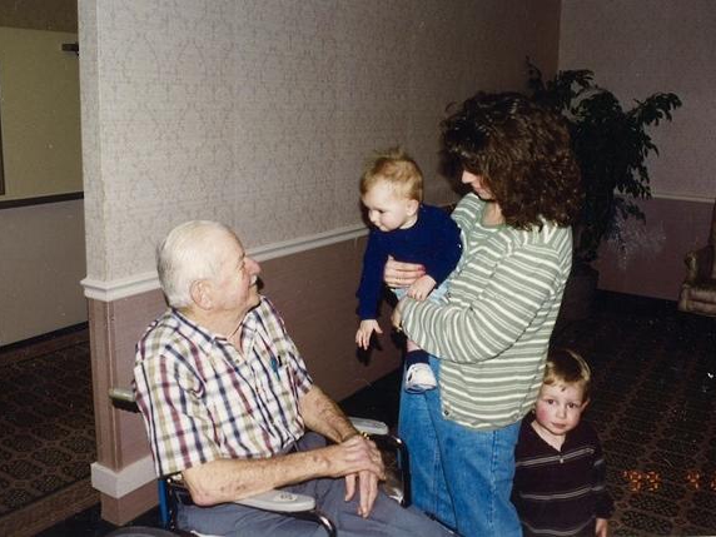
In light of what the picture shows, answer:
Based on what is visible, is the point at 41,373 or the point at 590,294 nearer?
the point at 41,373

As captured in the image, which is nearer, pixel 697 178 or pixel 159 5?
pixel 159 5

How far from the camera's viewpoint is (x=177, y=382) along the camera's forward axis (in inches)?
65.9

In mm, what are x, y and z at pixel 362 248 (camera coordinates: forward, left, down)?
(4079, -25, -115)

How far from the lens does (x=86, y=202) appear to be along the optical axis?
2.61 m

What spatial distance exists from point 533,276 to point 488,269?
0.13 metres

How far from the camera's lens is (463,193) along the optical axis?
510 cm

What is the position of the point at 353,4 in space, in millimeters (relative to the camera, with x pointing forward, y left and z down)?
(3685, 22, -1365)

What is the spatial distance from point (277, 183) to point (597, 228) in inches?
134

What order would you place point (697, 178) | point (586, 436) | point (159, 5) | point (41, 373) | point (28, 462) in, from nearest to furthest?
point (586, 436) → point (159, 5) → point (28, 462) → point (41, 373) → point (697, 178)

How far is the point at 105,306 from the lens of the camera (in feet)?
8.72

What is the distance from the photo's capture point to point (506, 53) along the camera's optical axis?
221 inches

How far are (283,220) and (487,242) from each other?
184 cm

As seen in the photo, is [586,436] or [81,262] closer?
[586,436]

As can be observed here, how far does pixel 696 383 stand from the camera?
456 centimetres

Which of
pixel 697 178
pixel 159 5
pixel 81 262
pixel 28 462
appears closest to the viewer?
pixel 159 5

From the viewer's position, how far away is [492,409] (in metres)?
1.79

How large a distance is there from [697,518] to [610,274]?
4030 mm

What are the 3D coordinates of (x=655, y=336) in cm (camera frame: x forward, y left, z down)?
(555, -234, 53)

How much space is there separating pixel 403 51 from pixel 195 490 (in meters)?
3.12

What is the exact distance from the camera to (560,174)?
1.67m

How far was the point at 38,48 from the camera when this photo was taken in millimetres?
4658

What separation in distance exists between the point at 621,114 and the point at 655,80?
966 mm
